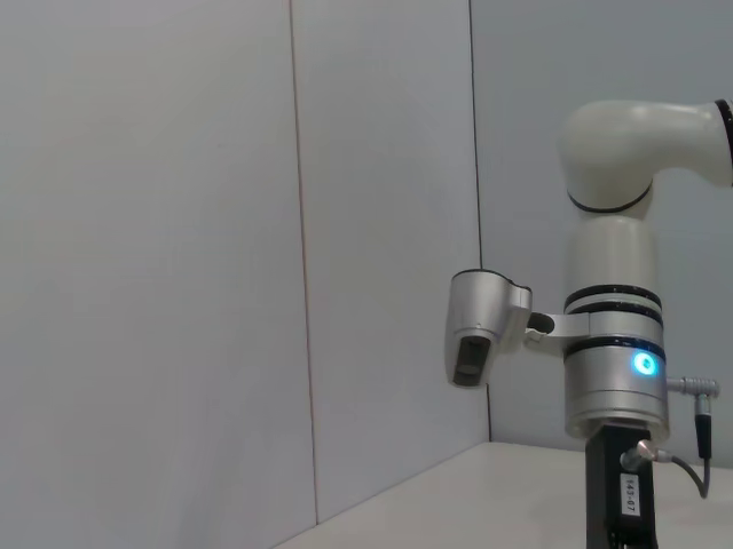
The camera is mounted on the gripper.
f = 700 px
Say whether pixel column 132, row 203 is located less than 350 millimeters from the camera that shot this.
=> no
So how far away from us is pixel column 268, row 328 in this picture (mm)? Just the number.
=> 609
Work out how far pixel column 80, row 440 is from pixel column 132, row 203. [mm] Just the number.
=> 165
